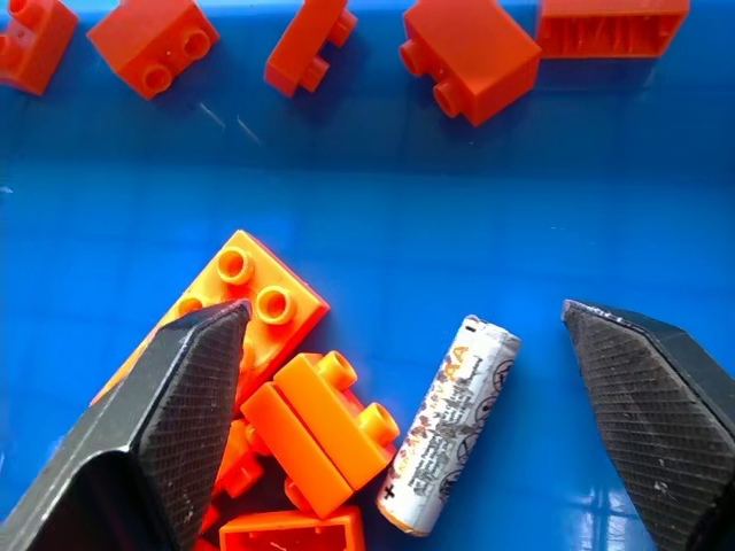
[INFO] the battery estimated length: 4.7 cm
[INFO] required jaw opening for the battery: 1.4 cm
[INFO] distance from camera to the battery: 9.7 cm
